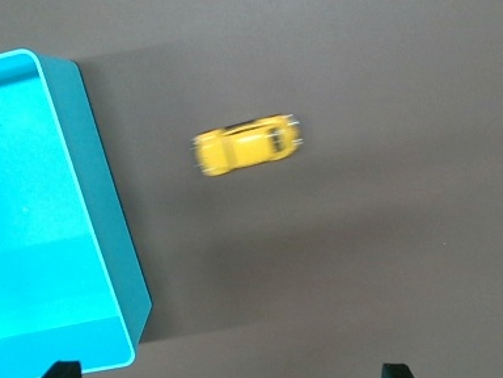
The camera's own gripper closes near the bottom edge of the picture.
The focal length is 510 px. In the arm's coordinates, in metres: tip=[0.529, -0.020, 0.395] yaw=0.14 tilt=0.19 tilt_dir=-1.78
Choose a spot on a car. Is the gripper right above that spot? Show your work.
Car: at (246, 146)
Where the gripper would land: (280, 146)
Offset right in the picture ≈ -0.033 m
Offset up in the picture ≈ 0.001 m
Picture right, in the arm's axes = (cos(yaw), sin(yaw)) = (cos(0.14), sin(0.14)) = (0.990, 0.140)
Picture up, in the arm's axes = (-sin(yaw), cos(yaw)) = (-0.140, 0.990)
Move = offset right * picture right + offset up * picture up = -0.033 * (0.990, 0.140) + 0.001 * (-0.140, 0.990) = (-0.033, -0.004) m
Goal = tip + move = (0.529, -0.020) + (-0.033, -0.004) = (0.496, -0.024) m
Length of the move = sqrt((-0.033)^2 + (-0.004)^2) = 0.033 m
Lined up (within 0.02 m)? 0.033 >= 0.02, so no
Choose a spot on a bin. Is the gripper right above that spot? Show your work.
Bin: at (94, 190)
Where the gripper would land: (280, 146)
Offset right in the picture ≈ -0.186 m
Offset up in the picture ≈ -0.037 m
Picture right, in the arm's axes = (cos(yaw), sin(yaw)) = (cos(0.14), sin(0.14)) = (0.990, 0.140)
Picture up, in the arm's axes = (-sin(yaw), cos(yaw)) = (-0.140, 0.990)
Move = offset right * picture right + offset up * picture up = -0.186 * (0.990, 0.140) + (-0.037) * (-0.140, 0.990) = (-0.179, -0.063) m
Goal = tip + move = (0.529, -0.020) + (-0.179, -0.063) = (0.350, -0.083) m
Length of the move = sqrt((-0.179)^2 + (-0.063)^2) = 0.190 m
Lined up (within 0.02 m)? 0.190 >= 0.02, so no
